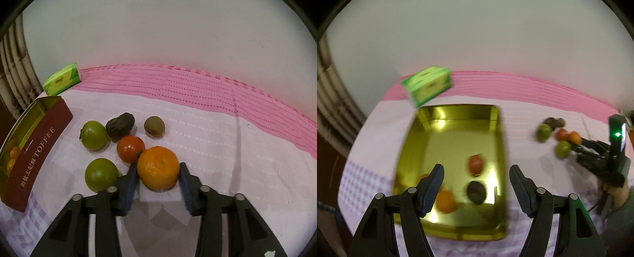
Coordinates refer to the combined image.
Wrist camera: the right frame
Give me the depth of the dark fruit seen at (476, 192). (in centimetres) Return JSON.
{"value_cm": 16.6}
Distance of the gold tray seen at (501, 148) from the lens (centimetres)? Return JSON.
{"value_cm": 20.0}
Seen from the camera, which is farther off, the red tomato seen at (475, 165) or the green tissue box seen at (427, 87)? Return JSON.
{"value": "green tissue box"}
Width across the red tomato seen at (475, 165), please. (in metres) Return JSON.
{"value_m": 0.028}
